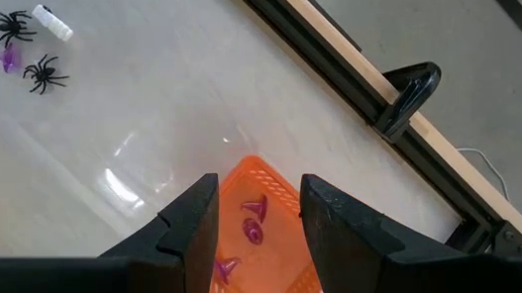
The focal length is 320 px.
From the camera's angle, does the black frame rail at column 483, row 229 head right if it's pushed at the small purple cone-shaped trinket at column 257, row 207?
No.
If this photo were flipped top-to-bottom, would the black frame rail at column 483, row 229 be to the right or left of the small purple cone-shaped trinket at column 257, row 207?
Right.
